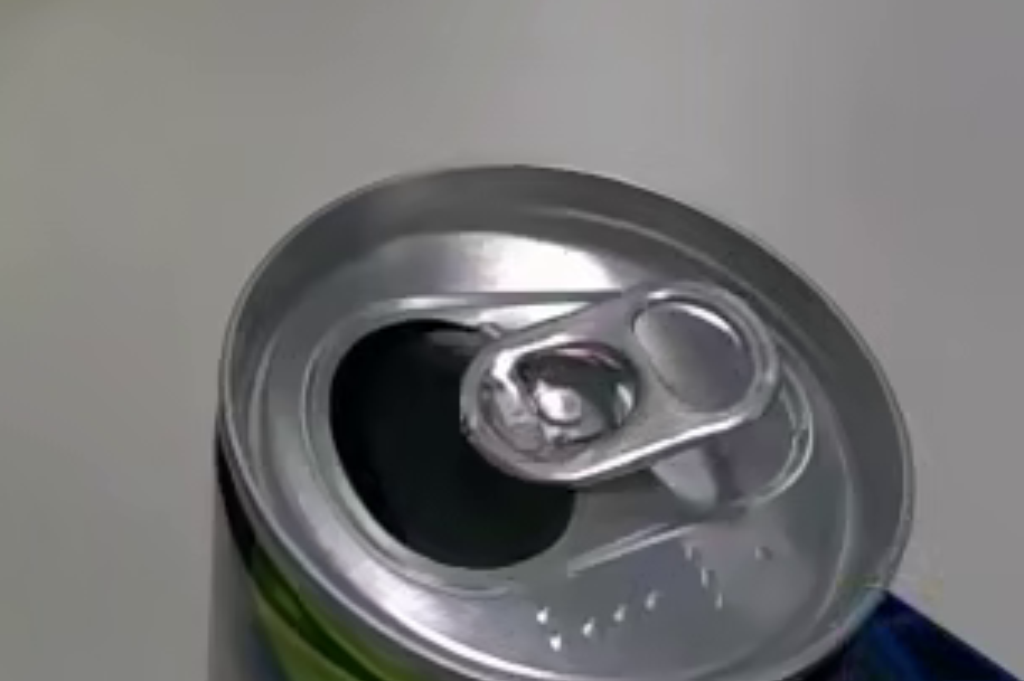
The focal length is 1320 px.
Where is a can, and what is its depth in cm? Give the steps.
Location: (512, 561)
Opposite edges: (213, 630), (841, 650)
Size in pixels = √((841 − 213)² + (650 − 630)²) = 628 px
Physical size ≈ 4.8 cm
Distance from the camera = focal length × physical size / size in pixels = 1320 × 4.8 / 628 = 10.1 cm
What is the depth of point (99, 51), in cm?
29.7
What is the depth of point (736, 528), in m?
0.096
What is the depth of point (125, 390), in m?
0.230
